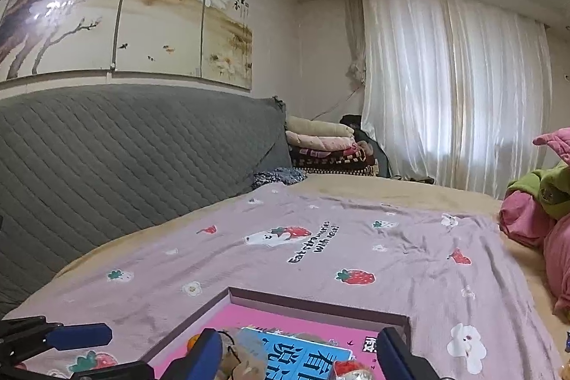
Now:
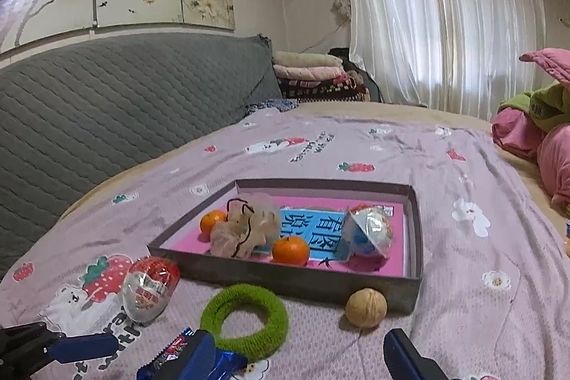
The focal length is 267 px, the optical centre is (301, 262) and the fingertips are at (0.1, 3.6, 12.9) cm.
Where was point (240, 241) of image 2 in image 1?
out of view
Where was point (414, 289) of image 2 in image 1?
out of view
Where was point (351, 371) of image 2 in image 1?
out of view
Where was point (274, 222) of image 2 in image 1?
[257, 370]
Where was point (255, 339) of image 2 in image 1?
out of view
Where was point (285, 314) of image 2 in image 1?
out of view
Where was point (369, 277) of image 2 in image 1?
out of view
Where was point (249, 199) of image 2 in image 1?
[236, 337]
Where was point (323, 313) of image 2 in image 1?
out of view
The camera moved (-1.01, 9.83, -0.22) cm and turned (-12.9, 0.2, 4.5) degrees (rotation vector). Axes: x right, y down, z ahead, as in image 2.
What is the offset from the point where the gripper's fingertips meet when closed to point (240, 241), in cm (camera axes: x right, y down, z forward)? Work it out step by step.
Same point in image 1: out of view, so can't triangulate
Depth by eye: about 26.2 cm
Right of the camera = (x - centre x) * depth / focal length = (240 - 301) * 26.2 / 267 = -6.0 cm
Down from the camera = (y - centre y) * depth / focal length = (241 - 262) * 26.2 / 267 = -2.1 cm
Offset = (right, down, depth) - fingertips = (-6.0, -2.1, 26.2) - (0.1, 3.6, 12.9) = (-6.1, -5.7, 13.3) cm
Between the fingers? no
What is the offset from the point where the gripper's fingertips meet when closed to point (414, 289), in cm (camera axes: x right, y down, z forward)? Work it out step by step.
Same point in image 1: out of view, so can't triangulate
Depth by eye: about 20.0 cm
Right of the camera: about 9.1 cm
Down from the camera: about 2.2 cm
Offset = (right, down, depth) - fingertips = (9.1, 2.2, 20.0) - (0.1, 3.6, 12.9) = (9.0, -1.4, 7.1) cm
Between the fingers? no
